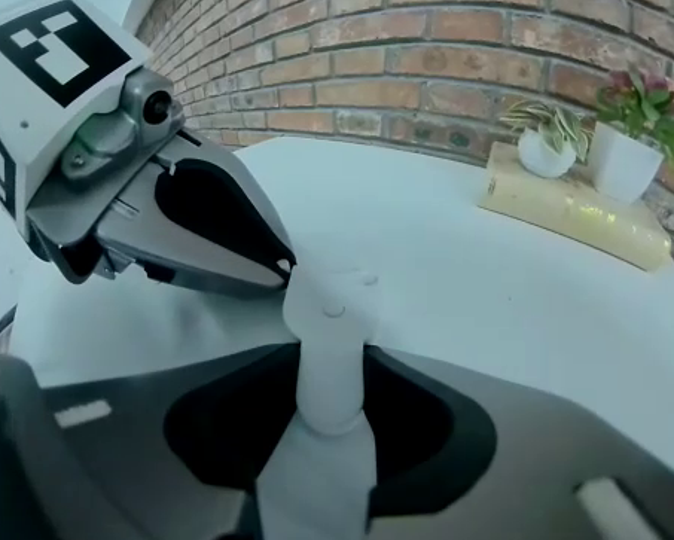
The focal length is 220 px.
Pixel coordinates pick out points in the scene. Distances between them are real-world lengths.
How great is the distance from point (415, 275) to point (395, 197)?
0.396 feet

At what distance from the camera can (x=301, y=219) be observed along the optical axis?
21.6 centimetres

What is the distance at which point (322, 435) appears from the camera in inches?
3.85

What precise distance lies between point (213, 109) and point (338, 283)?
0.881m

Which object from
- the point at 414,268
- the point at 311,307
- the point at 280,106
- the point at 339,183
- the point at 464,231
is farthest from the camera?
the point at 280,106

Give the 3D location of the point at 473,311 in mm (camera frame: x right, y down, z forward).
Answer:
(86, 28, 130)

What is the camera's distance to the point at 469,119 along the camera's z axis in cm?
26.8

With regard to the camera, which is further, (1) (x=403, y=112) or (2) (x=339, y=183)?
(1) (x=403, y=112)

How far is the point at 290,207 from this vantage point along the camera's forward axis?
9.23 inches

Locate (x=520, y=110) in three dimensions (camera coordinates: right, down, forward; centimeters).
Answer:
(17.6, -14.4, 14.4)

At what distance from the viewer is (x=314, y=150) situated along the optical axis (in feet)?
1.276

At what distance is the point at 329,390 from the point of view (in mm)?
98

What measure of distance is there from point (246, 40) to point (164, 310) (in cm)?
66.4

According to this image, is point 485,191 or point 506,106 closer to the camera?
point 485,191

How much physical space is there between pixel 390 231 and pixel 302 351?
0.434ft

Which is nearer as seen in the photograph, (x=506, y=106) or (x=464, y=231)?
(x=464, y=231)

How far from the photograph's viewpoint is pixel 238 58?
42.6cm

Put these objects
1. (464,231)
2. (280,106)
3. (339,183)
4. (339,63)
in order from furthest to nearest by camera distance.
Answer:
(280,106), (339,63), (339,183), (464,231)

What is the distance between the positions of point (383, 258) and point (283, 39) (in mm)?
539

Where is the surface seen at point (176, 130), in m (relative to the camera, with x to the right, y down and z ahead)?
(-0.095, -0.079, 0.099)

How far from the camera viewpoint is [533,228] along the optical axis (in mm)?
182

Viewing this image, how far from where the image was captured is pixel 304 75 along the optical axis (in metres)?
0.372

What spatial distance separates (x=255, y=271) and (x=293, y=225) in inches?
4.11
